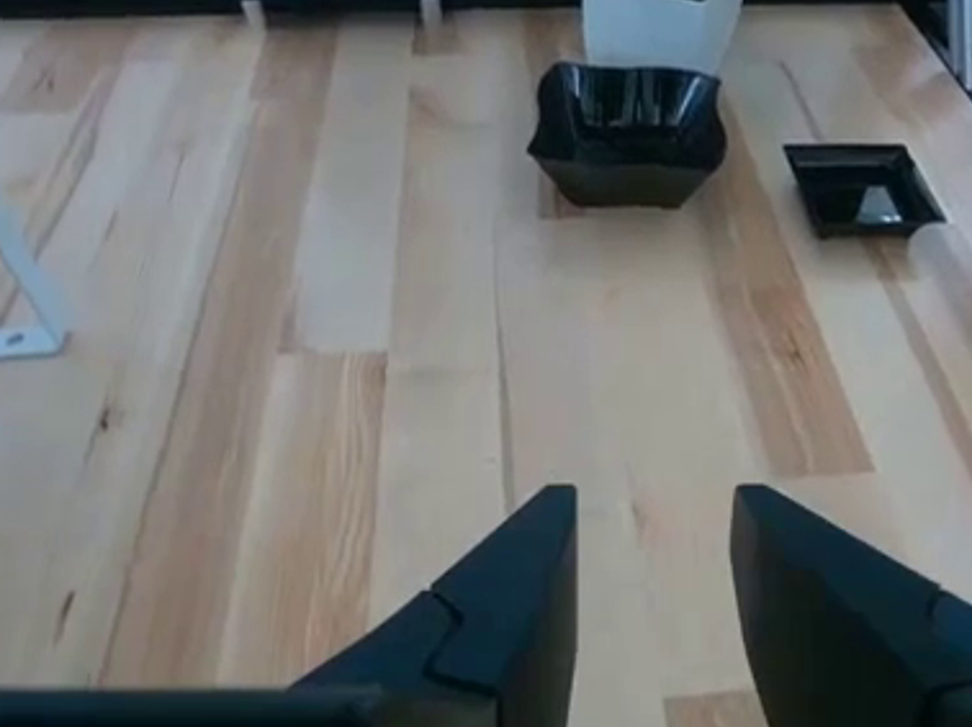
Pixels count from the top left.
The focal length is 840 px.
To line up with the gripper, the square black mini plate at column 867, row 196 must be moved to the left in this image.
Horizontal move in the image needed to bring the white pot at column 649, row 26 to the square black mini plate at column 867, row 196: right.
the on-screen vertical direction for getting the square black mini plate at column 867, row 196 to the white pot at column 649, row 26 is up
